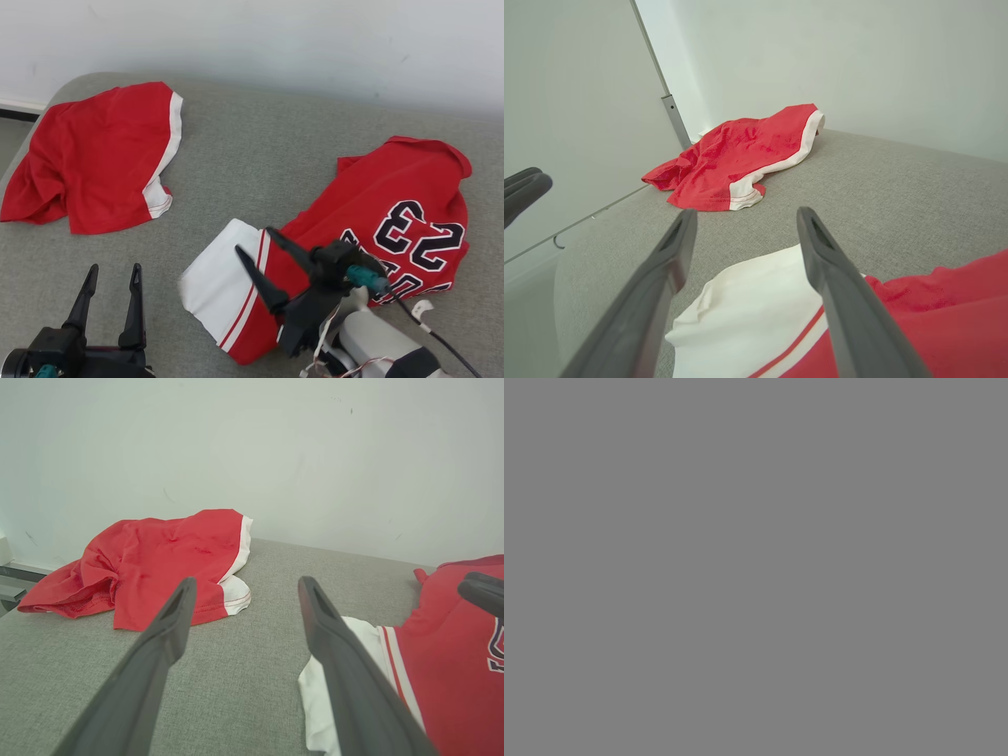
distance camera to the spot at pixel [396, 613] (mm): 304
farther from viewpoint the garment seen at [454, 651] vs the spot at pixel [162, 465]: spot at pixel [162, 465]
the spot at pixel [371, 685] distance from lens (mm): 61
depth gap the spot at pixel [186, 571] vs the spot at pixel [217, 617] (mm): 67
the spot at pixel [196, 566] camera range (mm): 349
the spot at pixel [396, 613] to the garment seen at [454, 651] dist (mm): 72
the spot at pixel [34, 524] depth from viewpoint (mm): 709
